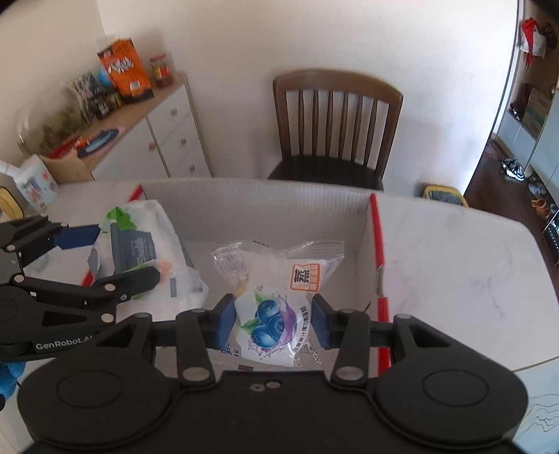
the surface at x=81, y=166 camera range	483 millimetres
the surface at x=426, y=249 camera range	327 millimetres
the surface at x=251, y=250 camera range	152 millimetres
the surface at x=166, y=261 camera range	194 millimetres
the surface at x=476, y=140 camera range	823 millimetres
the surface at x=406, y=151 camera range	971 millimetres
